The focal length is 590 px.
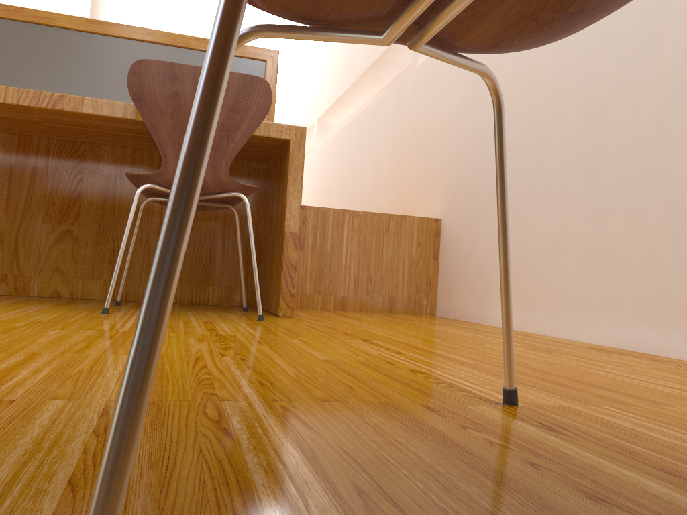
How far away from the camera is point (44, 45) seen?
214 centimetres

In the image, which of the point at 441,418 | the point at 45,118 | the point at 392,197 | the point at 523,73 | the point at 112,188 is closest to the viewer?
the point at 441,418

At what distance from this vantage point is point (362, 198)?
3662 mm

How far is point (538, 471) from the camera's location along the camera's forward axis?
1.42 ft

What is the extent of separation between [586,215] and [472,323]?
646 mm

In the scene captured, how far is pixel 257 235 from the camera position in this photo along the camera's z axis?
229 centimetres

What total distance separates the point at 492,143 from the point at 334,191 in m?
2.23

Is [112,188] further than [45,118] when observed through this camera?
Yes

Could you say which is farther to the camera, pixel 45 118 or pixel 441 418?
pixel 45 118

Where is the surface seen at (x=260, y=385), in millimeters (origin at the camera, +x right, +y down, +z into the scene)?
(-97, 150, 696)

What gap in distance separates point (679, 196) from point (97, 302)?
1750 mm

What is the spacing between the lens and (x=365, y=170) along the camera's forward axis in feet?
12.0

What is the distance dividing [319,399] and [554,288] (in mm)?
1307

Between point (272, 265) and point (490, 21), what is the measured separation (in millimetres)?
1607

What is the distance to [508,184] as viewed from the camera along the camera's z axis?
206cm

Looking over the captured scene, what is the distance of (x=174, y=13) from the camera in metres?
7.26

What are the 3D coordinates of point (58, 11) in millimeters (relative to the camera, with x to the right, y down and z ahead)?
(-3820, -3307, 7980)

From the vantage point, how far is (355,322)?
1.84m

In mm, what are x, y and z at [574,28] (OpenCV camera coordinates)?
(204, -202, 526)

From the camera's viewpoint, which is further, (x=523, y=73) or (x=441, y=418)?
(x=523, y=73)

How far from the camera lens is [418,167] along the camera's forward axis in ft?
9.33

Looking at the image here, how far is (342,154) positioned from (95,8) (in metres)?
2.49

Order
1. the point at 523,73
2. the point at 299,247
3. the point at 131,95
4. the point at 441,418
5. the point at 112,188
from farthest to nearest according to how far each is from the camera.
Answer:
1. the point at 299,247
2. the point at 112,188
3. the point at 523,73
4. the point at 131,95
5. the point at 441,418
